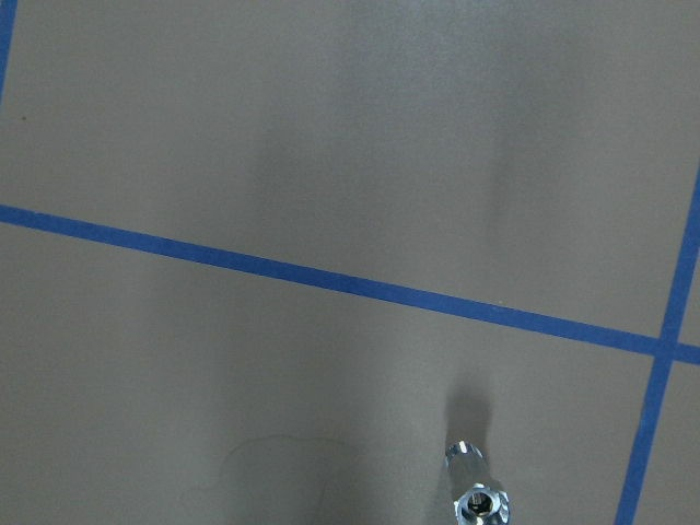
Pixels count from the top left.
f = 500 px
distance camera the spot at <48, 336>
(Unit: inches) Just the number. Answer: 11.6
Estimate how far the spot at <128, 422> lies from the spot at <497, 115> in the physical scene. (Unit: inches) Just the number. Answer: 10.8
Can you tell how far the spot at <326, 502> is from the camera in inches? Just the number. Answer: 11.5
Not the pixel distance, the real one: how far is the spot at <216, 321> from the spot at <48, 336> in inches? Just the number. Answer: 4.0
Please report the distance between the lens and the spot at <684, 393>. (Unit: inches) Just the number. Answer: 10.9
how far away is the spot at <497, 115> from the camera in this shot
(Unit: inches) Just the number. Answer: 10.8
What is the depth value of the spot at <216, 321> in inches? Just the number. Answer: 11.4
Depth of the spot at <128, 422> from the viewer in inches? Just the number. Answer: 11.7
